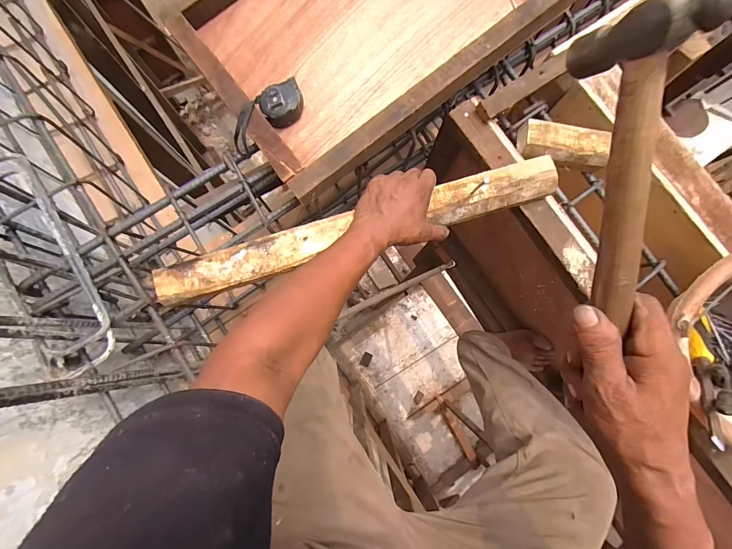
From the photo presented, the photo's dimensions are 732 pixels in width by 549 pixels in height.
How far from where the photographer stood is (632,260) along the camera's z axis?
0.751ft

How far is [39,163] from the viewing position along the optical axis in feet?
2.728

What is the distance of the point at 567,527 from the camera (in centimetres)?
44.8

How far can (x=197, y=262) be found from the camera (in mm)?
486

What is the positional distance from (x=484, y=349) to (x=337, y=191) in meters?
0.542

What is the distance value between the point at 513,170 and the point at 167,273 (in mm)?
521

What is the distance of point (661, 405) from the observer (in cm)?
22.3

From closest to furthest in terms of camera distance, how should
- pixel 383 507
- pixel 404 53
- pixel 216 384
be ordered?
pixel 216 384 < pixel 383 507 < pixel 404 53

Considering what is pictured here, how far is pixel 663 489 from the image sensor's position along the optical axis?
233 mm

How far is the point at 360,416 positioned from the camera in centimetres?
194.4

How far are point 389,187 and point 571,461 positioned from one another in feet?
1.587

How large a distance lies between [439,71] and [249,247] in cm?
37.4

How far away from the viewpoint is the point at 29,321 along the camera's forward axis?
40.0cm

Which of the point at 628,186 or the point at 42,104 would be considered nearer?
the point at 628,186

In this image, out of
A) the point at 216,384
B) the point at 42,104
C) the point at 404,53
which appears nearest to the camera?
the point at 216,384

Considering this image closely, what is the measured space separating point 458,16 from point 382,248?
0.424 meters

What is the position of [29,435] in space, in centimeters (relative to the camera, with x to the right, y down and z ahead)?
(-43.0, 20.5, 42.7)

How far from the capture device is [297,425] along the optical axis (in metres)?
0.467

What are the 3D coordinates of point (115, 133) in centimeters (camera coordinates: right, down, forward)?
(-65.7, -36.9, 87.7)

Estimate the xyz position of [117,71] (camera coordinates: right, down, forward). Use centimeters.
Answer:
(-128.5, -105.2, 172.9)

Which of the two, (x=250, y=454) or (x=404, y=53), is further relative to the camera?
(x=404, y=53)

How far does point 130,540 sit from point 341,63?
0.613m

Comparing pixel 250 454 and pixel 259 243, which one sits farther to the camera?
pixel 259 243
